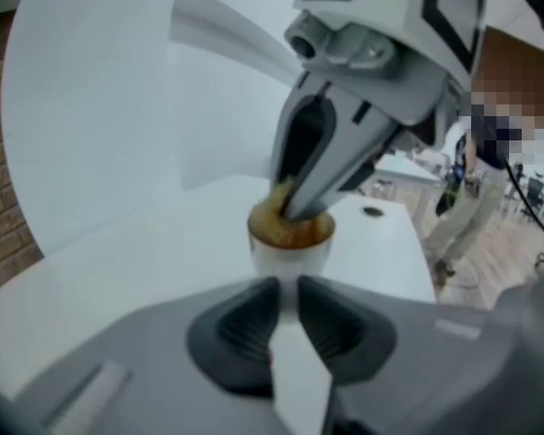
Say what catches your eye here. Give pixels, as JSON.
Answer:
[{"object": "person", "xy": [469, 204]}, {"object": "cup", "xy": [292, 250]}]

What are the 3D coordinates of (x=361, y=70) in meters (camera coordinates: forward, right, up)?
(0.058, 0.049, 0.082)

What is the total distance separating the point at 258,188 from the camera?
481 mm

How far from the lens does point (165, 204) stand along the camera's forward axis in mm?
394

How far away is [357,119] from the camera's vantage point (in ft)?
0.259

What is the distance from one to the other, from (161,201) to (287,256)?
1.474 ft

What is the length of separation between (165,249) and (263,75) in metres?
1.106

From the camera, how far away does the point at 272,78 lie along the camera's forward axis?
0.857 metres

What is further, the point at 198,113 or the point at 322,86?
the point at 198,113

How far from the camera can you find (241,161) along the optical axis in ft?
2.917

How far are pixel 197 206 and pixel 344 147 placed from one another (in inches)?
14.82

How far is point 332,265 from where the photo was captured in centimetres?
21.1

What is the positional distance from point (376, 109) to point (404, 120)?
0.80 inches

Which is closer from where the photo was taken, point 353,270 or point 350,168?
point 350,168

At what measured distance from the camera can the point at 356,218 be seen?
1.016 feet

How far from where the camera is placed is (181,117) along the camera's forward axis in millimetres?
518

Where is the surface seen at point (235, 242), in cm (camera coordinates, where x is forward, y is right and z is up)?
(27.0, -6.3, -4.3)

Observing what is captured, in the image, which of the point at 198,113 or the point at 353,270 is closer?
the point at 353,270
